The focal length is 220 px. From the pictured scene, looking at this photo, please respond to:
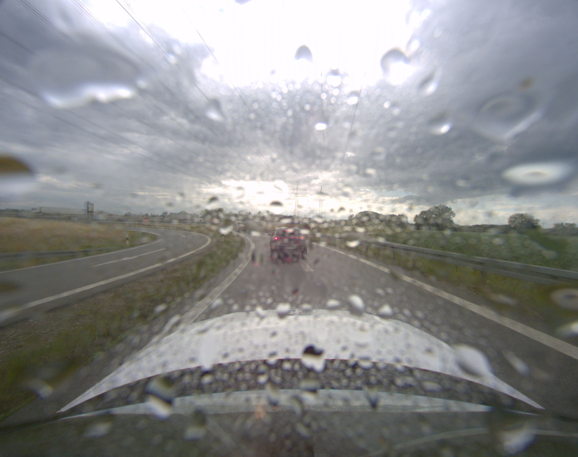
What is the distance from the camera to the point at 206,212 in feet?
113

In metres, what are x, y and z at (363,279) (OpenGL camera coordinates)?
(1.97, -1.43, -6.08)

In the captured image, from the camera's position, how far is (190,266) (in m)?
8.67

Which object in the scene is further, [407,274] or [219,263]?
[219,263]

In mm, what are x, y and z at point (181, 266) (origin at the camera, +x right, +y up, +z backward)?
(-4414, -1512, -8543)

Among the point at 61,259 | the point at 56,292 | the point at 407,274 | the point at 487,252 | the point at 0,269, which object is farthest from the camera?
the point at 487,252

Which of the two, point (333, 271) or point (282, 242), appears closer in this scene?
point (333, 271)

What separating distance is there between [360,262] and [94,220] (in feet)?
311

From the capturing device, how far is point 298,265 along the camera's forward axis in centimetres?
953

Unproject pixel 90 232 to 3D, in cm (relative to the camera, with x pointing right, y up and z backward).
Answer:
(-2500, -65, -2671)

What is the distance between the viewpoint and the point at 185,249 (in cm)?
1475

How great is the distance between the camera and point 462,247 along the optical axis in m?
20.5

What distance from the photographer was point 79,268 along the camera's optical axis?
27.5 feet

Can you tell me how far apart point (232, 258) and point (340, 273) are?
6208mm

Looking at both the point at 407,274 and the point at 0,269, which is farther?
the point at 0,269

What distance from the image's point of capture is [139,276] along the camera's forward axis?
6245mm

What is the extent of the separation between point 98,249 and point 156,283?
15146 mm

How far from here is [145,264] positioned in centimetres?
869

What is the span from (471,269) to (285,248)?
6221 millimetres

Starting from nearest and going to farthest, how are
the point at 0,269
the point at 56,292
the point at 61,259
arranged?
the point at 56,292 < the point at 0,269 < the point at 61,259

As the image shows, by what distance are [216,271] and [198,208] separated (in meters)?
28.6

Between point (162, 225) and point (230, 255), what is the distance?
24.3 m

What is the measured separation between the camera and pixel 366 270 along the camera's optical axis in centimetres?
725
